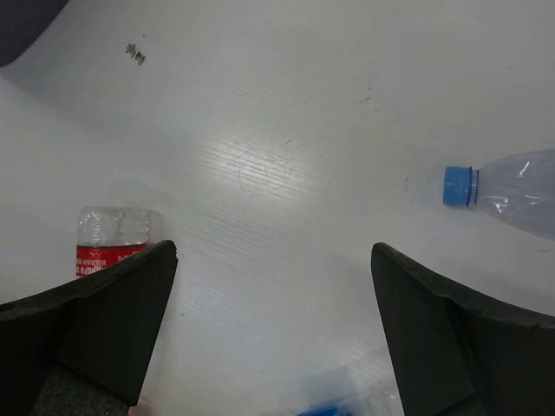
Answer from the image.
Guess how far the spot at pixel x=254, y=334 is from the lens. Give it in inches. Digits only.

13.2

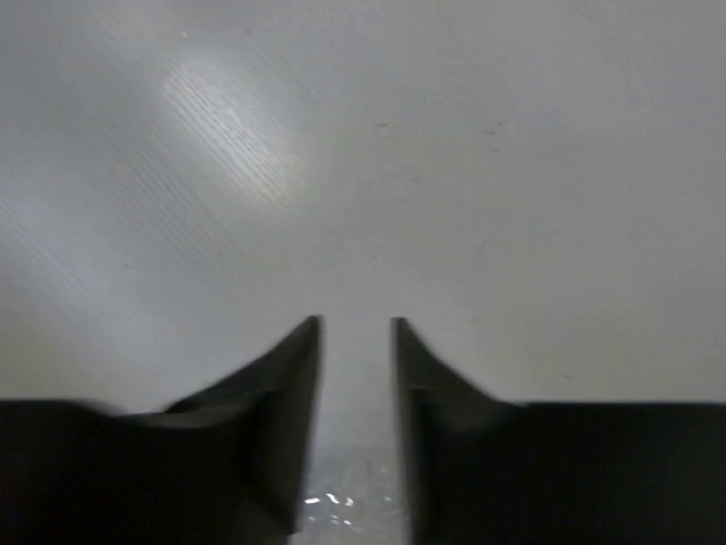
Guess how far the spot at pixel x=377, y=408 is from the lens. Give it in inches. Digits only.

13.0

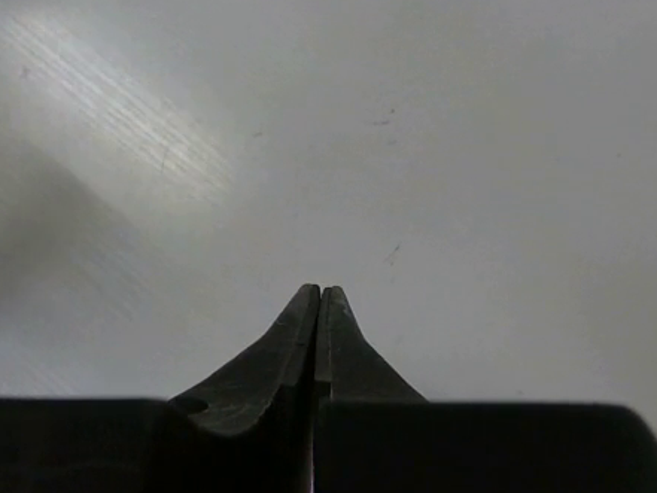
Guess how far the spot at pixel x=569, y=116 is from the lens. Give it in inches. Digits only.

15.3

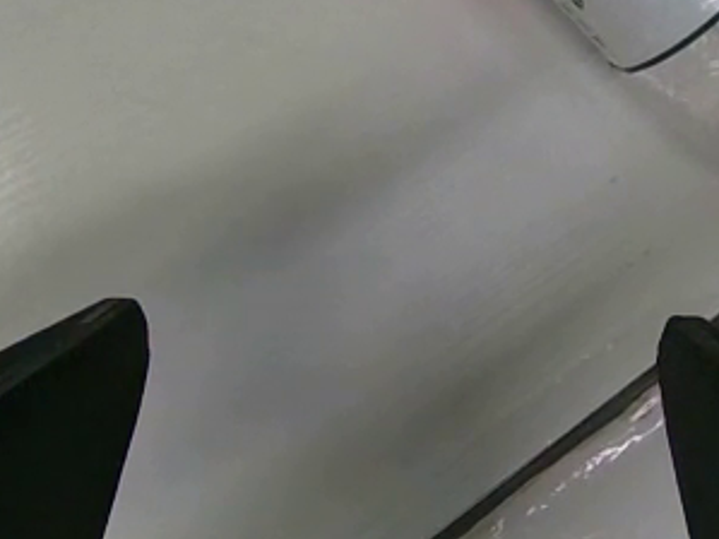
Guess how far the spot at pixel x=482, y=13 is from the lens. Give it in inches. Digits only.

11.2

